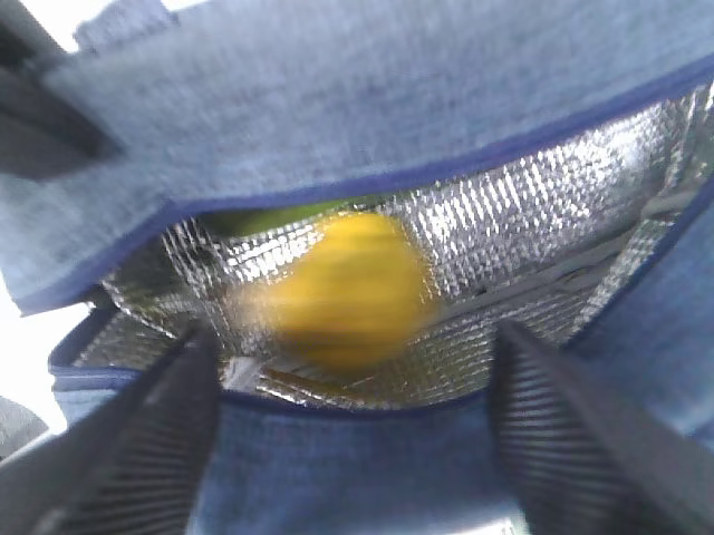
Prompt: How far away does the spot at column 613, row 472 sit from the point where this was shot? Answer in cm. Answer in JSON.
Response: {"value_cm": 7.6}

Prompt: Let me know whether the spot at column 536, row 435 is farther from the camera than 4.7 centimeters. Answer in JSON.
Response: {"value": true}

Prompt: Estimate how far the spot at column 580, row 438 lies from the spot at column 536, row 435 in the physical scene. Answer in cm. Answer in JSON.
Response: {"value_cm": 1.8}

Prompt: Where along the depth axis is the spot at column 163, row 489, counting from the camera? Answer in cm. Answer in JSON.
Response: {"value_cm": 9.5}

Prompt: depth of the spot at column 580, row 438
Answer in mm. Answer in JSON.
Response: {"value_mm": 86}

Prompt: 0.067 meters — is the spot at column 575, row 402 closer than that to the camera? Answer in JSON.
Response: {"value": false}

